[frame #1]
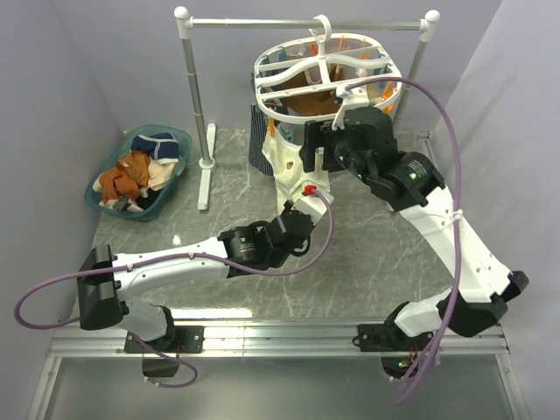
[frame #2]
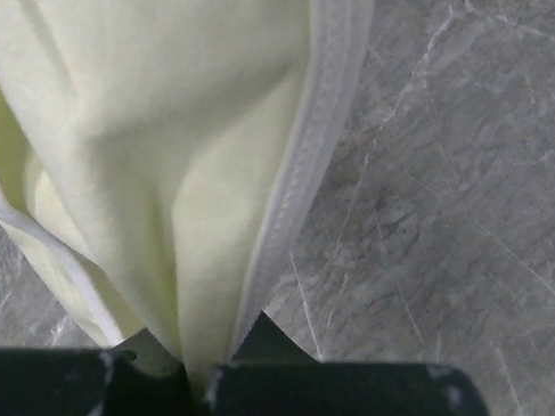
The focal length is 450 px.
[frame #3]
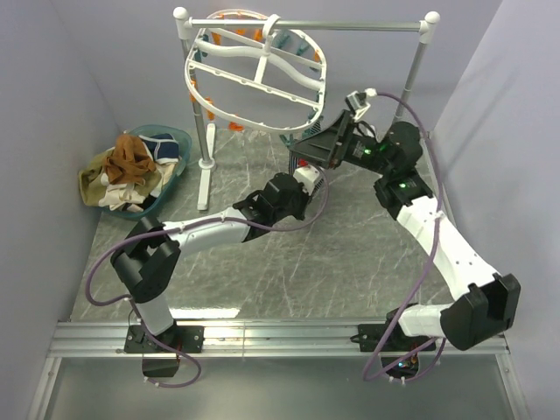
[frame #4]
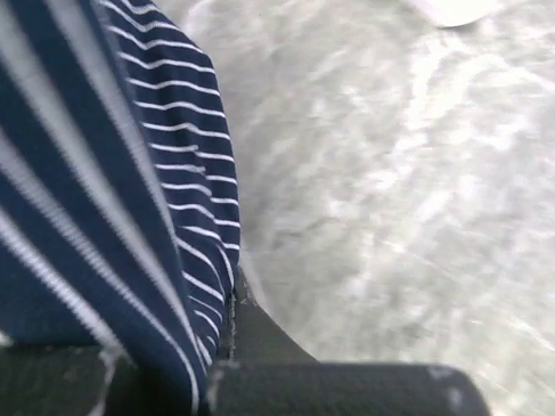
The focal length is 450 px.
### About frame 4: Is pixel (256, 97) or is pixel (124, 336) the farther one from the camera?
pixel (256, 97)

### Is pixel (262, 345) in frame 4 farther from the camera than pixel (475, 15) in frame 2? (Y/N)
N

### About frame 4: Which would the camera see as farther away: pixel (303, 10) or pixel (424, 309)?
pixel (303, 10)

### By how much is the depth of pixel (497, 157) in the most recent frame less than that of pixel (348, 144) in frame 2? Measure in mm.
70 mm

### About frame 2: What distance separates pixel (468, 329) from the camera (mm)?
341 mm

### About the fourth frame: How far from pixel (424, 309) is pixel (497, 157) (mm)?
125 mm

